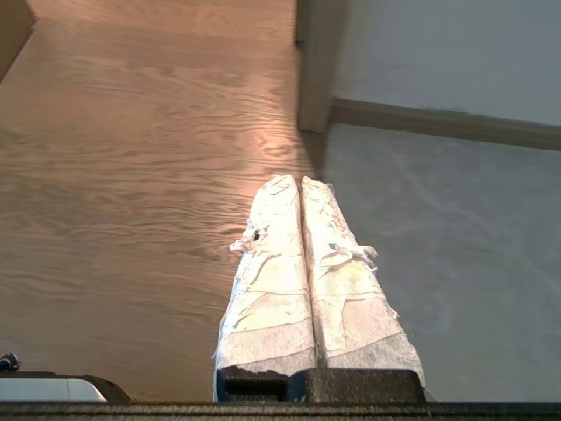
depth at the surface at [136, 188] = 82.6 cm
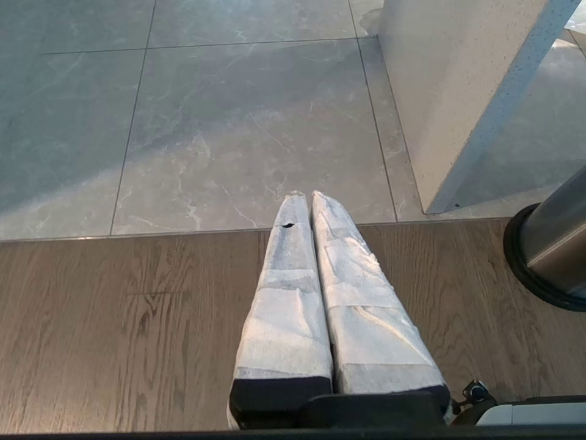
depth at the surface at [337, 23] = 119.5 cm
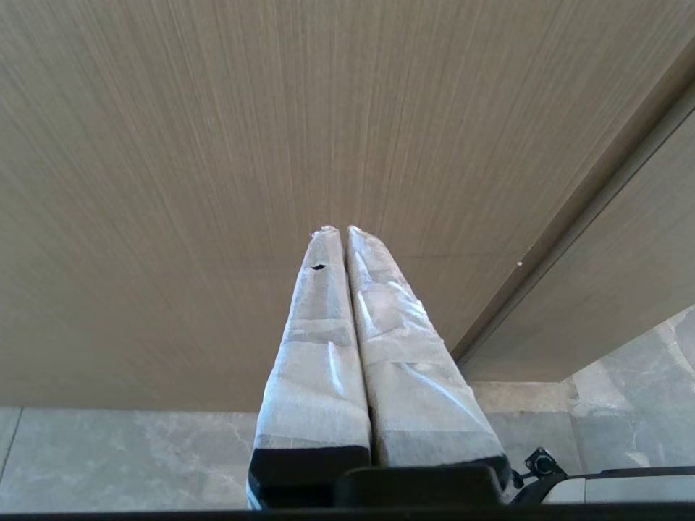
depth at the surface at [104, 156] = 24.0 cm
